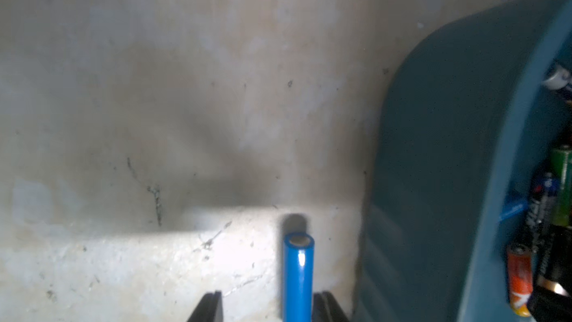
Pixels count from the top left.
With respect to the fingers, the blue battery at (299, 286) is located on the right.
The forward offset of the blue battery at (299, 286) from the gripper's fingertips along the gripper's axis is 0.8 in.
